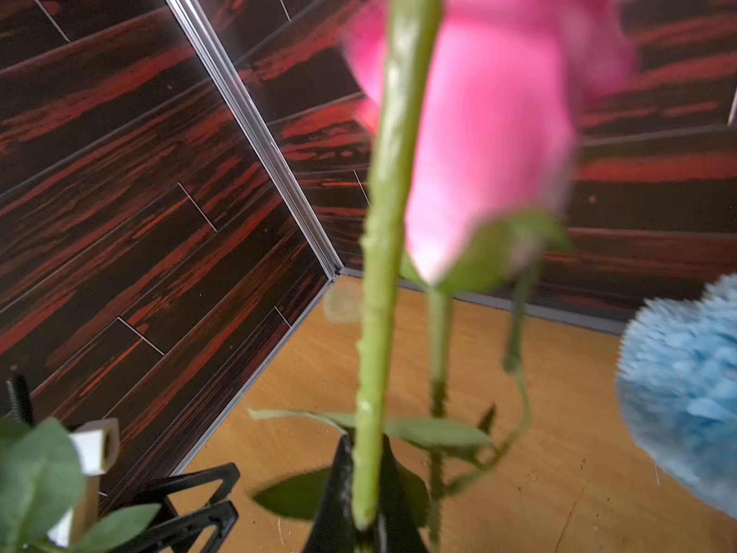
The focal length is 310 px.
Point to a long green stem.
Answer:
(377, 311)

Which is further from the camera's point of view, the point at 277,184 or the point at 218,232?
the point at 277,184

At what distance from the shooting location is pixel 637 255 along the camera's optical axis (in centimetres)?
39.4

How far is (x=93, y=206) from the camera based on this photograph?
1.608ft

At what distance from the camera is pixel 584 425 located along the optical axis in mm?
395

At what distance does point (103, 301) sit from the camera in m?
0.52

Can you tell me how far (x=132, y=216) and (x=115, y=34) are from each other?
0.900 feet

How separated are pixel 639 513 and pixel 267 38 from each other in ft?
2.44

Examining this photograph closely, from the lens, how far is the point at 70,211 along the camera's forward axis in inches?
18.53

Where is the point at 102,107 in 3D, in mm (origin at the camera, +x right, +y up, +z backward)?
(-439, 259, -482)

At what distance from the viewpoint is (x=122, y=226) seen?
524 mm

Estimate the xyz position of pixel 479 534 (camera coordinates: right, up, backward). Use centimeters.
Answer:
(12.5, -27.3, -36.1)

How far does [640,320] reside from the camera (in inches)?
5.09

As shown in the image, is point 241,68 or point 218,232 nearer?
point 241,68

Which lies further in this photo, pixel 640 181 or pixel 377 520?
pixel 640 181

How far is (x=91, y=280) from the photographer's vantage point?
19.77 inches

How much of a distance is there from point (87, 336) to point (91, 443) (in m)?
0.41

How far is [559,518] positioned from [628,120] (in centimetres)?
38.8
